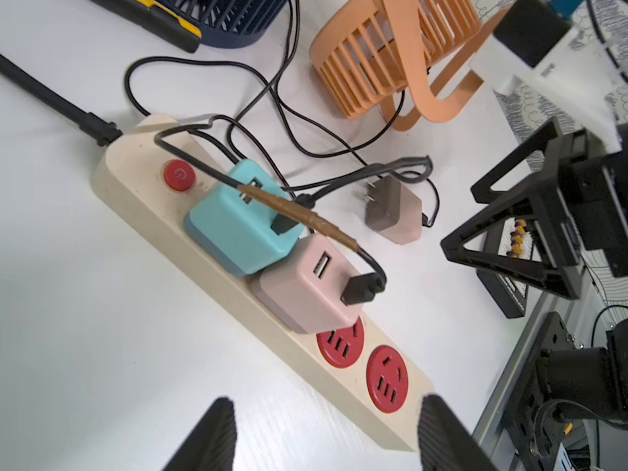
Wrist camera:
Input: Which is further into the scene, the plug at pixel (299, 287) or the adapter at pixel (396, 206)?
Output: adapter
Input: will need to grip the adapter at pixel (396, 206), how wide is it
[cm]
Output: 4.8
Input: The plug at pixel (299, 287) is how far from the orange desk fan at pixel (410, 17)? [cm]
Output: 19.0
Input: Need depth of the orange desk fan from the camera. [cm]
Output: 25.4
